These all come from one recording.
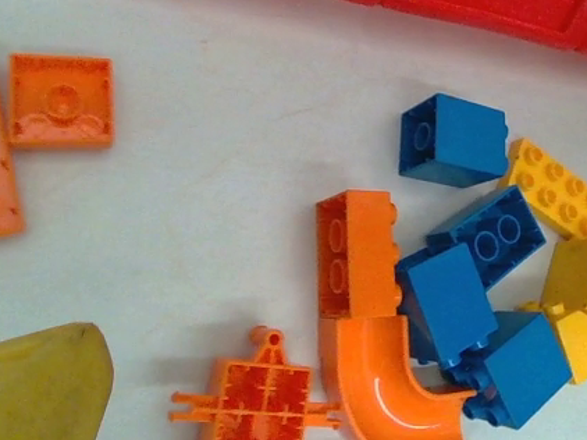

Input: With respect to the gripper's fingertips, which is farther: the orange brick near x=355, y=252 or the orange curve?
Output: orange curve
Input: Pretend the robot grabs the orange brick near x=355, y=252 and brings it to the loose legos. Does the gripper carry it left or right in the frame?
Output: right
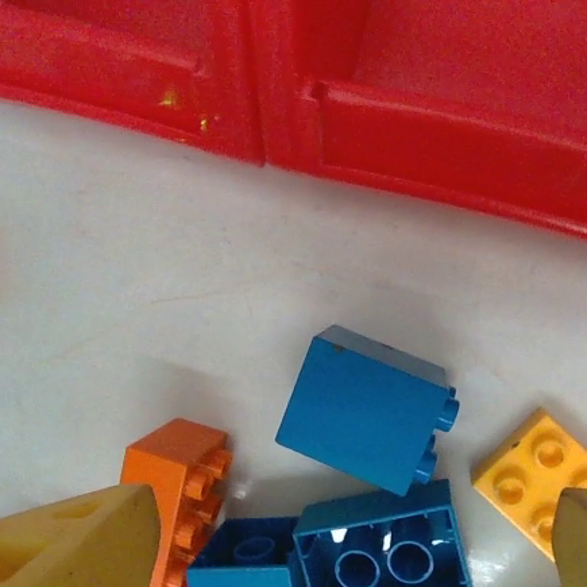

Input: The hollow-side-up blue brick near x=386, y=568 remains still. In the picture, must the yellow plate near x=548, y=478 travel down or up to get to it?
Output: down
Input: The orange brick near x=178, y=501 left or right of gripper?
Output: left
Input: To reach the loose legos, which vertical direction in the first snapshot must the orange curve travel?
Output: up
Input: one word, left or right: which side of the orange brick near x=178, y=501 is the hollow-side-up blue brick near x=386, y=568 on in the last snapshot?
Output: right
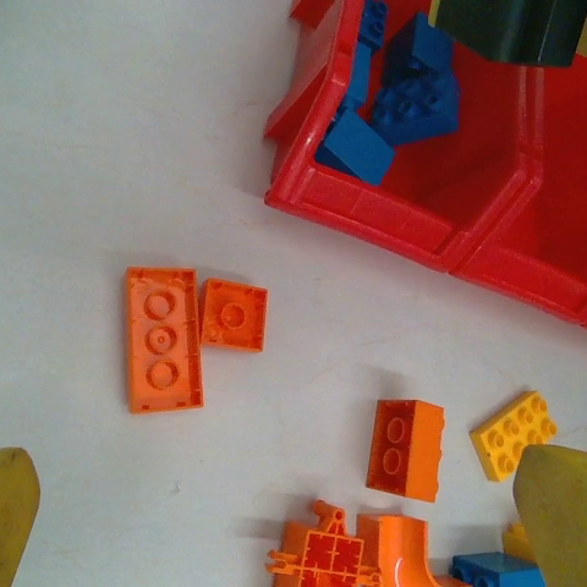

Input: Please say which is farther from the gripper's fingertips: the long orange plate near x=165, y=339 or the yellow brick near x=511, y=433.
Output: yellow brick
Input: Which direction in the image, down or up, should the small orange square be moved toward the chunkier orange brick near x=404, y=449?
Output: down
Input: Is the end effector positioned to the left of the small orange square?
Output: no
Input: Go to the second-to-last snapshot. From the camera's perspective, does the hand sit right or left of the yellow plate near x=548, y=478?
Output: left
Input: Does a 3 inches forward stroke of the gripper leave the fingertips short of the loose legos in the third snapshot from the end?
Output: yes
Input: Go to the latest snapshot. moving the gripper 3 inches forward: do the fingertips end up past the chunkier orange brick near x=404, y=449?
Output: no
